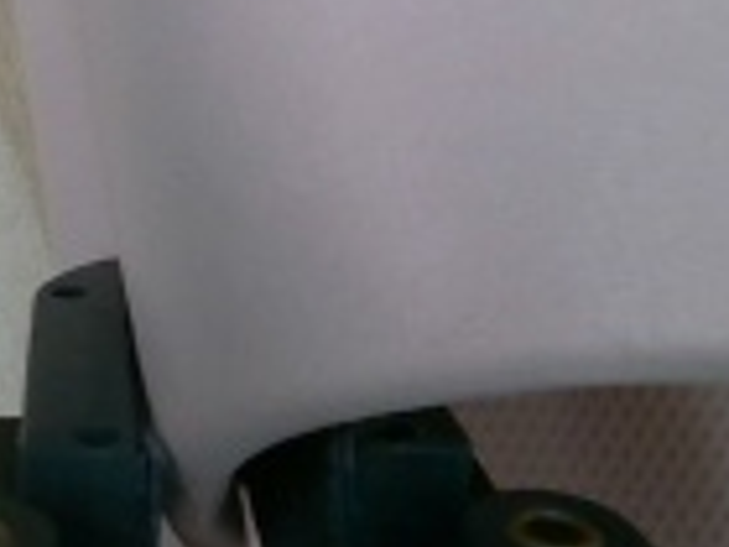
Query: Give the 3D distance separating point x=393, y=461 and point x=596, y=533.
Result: approximately 13 mm
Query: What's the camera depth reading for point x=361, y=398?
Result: approximately 75 mm
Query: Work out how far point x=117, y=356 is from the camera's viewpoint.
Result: approximately 87 mm
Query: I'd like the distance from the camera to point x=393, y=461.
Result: approximately 77 mm
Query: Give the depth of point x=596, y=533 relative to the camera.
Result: approximately 78 mm
